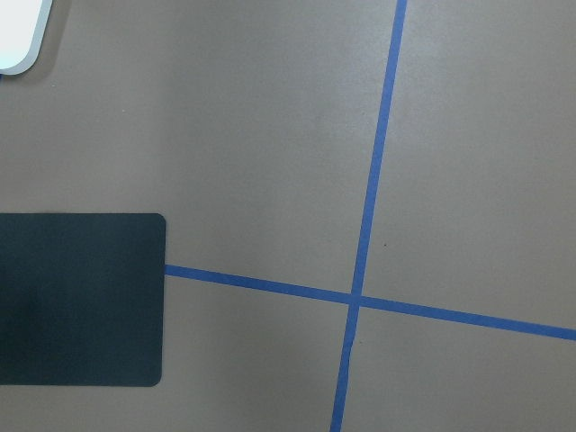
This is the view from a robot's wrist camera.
1. Tell me the distance from the camera to the spot at pixel (114, 244).
40.9 centimeters
2. Tell me the distance from the camera to the spot at pixel (439, 103).
41.9 centimeters
3. Tell me the distance from the camera to the spot at pixel (468, 388).
39.4 centimeters
4. Tell me the distance from the camera to the spot at pixel (224, 174).
41.5 centimeters
5. Tell me the distance from the camera to the spot at pixel (424, 162).
41.4 centimeters
